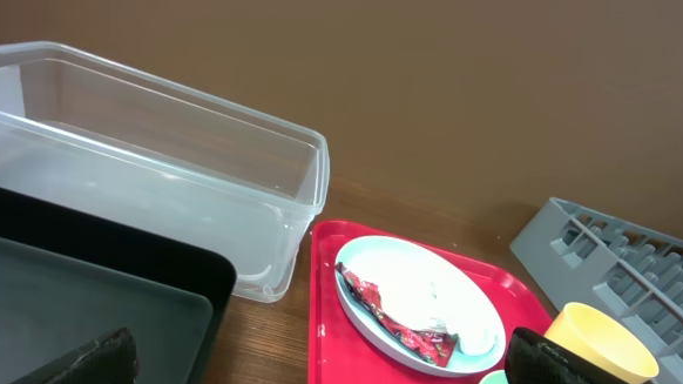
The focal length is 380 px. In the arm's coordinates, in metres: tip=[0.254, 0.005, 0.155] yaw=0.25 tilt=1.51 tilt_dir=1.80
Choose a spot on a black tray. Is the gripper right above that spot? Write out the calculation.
Black tray: pixel (66, 307)
Spot straight below the gripper: below the image
Gap right in the image ≈ -0.131 m
Gap up in the image ≈ 0.129 m
Image right, in the arm's axes = (cos(yaw), sin(yaw)) = (cos(0.25), sin(0.25)) = (0.969, 0.247)
Image up, in the arm's axes = (-sin(yaw), cos(yaw)) = (-0.247, 0.969)
Move = gap right × image right + gap up × image up = -0.131 × (0.969, 0.247) + 0.129 × (-0.247, 0.969) = (-0.159, 0.093) m
New position = tip + move = (0.254, 0.005) + (-0.159, 0.093) = (0.095, 0.098) m
Distance to move = √((-0.159)² + 0.093²) = 0.184 m
Lined up (within 0.02 m)? 0.184 ≥ 0.02, so no
